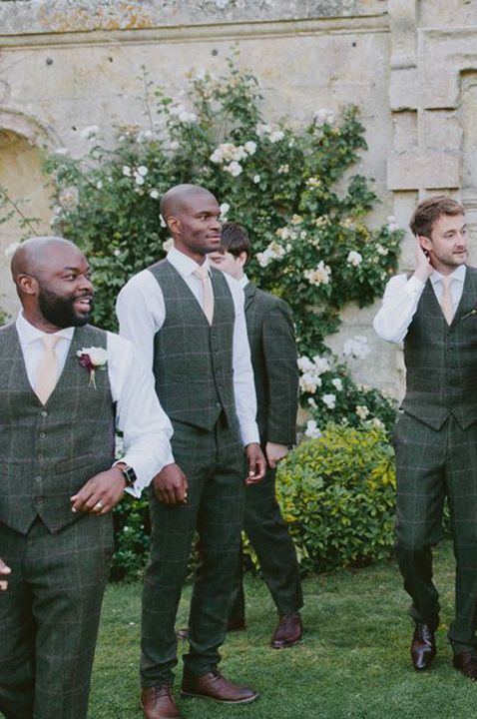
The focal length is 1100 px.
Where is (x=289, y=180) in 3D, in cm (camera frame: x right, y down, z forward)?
(38, -133, 812)

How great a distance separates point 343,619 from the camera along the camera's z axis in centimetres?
568

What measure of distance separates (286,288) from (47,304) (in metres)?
4.80

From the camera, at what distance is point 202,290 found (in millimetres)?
4344

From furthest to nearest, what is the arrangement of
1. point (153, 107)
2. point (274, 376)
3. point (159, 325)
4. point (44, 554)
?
point (153, 107) → point (274, 376) → point (159, 325) → point (44, 554)

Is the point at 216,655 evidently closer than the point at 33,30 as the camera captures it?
Yes

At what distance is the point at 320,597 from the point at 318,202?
126 inches

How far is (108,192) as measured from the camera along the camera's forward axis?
8281mm

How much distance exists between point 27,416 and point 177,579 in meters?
1.23

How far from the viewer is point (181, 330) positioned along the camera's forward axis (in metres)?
4.22

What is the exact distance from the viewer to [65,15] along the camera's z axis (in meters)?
8.32

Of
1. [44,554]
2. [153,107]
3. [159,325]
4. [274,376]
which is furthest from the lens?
[153,107]

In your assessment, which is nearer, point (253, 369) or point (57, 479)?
point (57, 479)

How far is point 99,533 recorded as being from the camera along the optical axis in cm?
345

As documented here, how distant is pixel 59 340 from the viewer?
3.48 metres

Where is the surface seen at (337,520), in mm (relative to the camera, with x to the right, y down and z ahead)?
(597, 969, 6586)

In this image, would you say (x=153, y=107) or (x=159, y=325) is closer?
(x=159, y=325)

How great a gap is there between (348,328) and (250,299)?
10.1ft

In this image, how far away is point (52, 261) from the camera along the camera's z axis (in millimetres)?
3453

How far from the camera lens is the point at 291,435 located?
5.25 meters

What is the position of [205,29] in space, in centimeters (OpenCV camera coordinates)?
(-25, -247, 819)

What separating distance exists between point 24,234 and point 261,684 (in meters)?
5.08

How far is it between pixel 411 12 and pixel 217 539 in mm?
4764
